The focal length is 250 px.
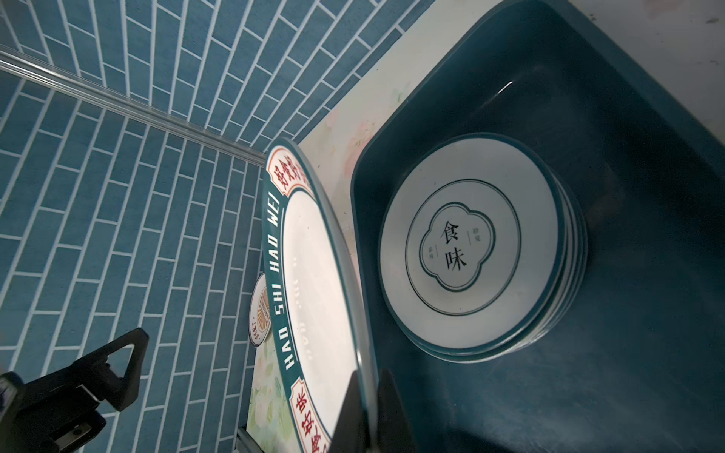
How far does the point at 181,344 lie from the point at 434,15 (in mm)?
844

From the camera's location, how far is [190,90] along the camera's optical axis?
1.993ft

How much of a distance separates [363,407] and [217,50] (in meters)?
0.664

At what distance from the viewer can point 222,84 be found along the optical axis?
1.940 ft

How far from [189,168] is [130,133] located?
0.139 m

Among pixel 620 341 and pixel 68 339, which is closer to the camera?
pixel 620 341

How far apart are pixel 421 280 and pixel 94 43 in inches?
30.06

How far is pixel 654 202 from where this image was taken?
0.173 meters

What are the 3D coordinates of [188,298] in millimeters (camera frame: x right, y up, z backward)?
(-470, -150, -664)

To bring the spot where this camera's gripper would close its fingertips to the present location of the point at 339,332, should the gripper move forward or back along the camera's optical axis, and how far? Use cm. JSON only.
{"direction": "forward", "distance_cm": 5.9}

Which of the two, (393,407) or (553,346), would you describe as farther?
(553,346)

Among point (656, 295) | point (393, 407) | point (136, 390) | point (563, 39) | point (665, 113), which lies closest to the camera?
point (393, 407)

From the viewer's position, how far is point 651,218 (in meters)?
0.173

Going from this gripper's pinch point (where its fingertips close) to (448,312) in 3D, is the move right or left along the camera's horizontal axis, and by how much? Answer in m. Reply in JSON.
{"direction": "right", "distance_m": 0.070}

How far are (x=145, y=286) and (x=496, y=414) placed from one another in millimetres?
758

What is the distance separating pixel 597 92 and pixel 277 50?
53.5 cm

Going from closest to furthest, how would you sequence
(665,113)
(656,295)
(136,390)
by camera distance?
(665,113) < (656,295) < (136,390)

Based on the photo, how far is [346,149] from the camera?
519 millimetres

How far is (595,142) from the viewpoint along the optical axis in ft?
0.671

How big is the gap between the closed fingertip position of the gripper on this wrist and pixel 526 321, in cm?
13.0

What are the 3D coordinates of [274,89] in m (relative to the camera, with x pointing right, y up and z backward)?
(-0.221, 0.325, -0.599)

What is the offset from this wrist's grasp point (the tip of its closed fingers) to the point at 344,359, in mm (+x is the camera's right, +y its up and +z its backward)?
(-13, -16, -52)

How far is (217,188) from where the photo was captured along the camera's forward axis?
2.487 feet

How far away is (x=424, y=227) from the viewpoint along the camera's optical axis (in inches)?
10.30

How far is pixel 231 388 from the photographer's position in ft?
2.265

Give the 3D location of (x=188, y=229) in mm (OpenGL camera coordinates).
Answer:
(-490, 18, -692)

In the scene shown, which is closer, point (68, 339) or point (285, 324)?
point (285, 324)
